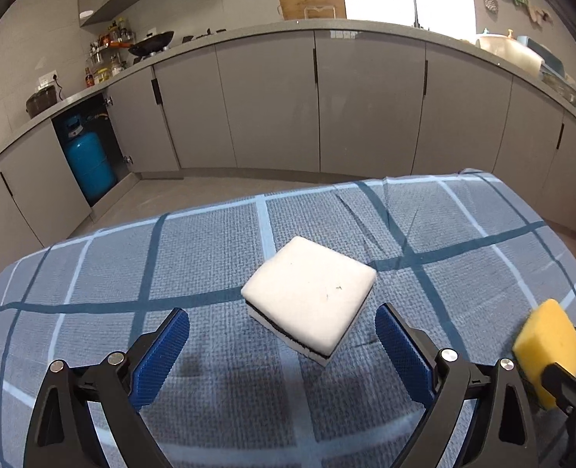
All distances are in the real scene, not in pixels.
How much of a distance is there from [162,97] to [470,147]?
1.488 meters

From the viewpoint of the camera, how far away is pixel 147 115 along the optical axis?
105.2cm

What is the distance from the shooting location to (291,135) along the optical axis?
99.6 centimetres

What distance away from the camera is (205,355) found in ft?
0.405

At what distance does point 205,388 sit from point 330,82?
3.236 feet

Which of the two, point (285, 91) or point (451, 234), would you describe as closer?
point (451, 234)

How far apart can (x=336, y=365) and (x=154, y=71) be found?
136.9 centimetres

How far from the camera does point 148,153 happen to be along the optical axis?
1.239 metres

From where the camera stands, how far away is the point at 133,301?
0.153m

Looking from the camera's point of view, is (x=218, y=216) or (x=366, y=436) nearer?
(x=366, y=436)

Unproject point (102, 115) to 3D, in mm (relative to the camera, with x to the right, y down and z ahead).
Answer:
(-1212, -803, 1077)

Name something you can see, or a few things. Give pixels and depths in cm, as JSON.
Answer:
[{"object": "white sponge", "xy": [310, 293], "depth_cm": 11.6}]

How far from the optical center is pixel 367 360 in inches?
4.43

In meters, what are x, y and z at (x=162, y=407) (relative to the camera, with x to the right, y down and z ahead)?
(-0.072, 0.100, 0.097)

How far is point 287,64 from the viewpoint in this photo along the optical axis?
0.774m

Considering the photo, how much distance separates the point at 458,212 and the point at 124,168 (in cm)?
186.4

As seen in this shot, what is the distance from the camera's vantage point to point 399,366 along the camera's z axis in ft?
0.264

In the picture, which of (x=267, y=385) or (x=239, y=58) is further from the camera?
(x=239, y=58)
